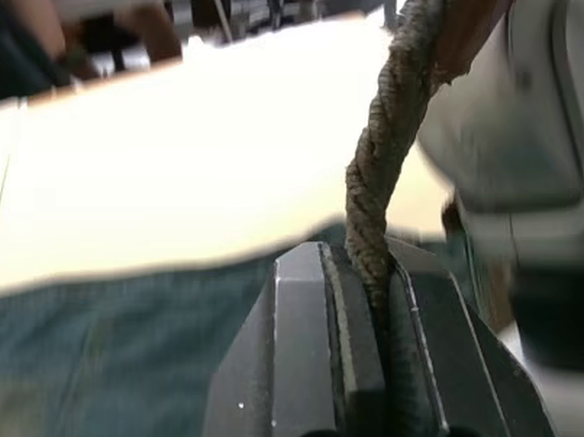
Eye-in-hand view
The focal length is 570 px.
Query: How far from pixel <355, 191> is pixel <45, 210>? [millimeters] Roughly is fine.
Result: Looks like 422 millimeters.
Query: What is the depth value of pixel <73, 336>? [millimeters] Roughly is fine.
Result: Roughly 316 millimeters.
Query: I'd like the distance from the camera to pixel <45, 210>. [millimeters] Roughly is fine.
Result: Close to 448 millimeters.
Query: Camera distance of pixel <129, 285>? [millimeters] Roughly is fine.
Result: Roughly 344 millimeters.
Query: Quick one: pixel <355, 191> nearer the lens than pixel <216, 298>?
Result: Yes
